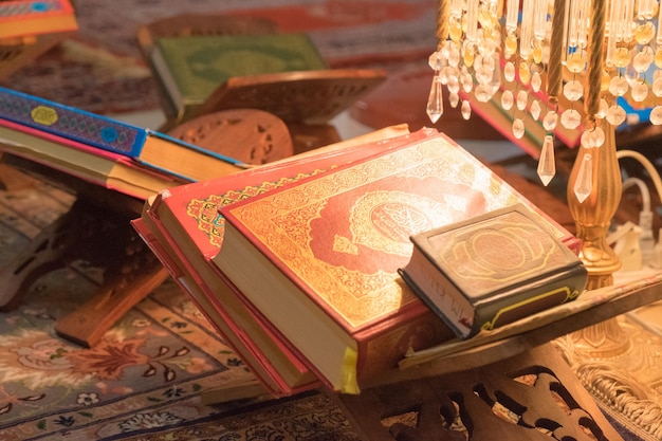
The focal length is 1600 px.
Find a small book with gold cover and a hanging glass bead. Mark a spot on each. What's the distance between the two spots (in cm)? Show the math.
Small book with gold cover: pixel (492, 270), depth ~ 128.2 cm
Hanging glass bead: pixel (547, 161), depth ~ 137.4 cm
Gap in the image plane ~ 10.7 cm
Depth gap = 137.4 - 128.2 = 9.2 cm
Distance = sqrt(gap in the image plane**2 + depth gap**2) = sqrt(10.7**2 + 9.2**2) = 14.1 cm
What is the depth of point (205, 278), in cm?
140.0
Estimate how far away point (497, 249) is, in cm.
130.4
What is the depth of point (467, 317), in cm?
126.0
